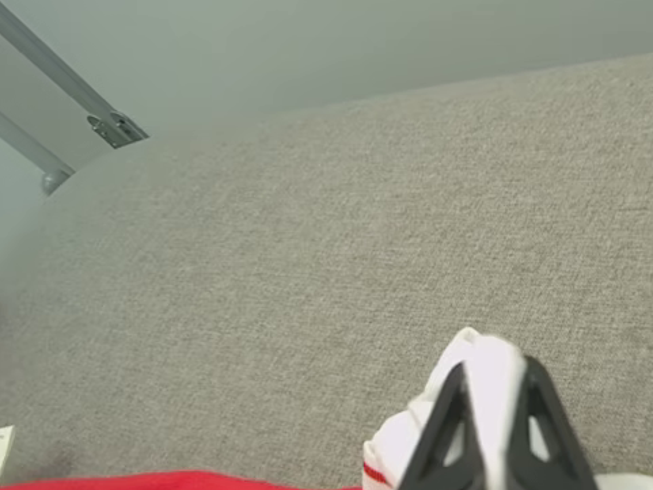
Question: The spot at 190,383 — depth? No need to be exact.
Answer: 12 inches

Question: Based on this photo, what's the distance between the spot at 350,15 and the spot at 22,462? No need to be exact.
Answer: 20 inches

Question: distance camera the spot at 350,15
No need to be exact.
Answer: 27 inches

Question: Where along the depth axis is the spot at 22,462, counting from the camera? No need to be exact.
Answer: 13 inches

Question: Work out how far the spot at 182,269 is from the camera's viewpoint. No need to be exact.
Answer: 14 inches

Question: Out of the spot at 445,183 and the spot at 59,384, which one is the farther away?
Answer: the spot at 59,384

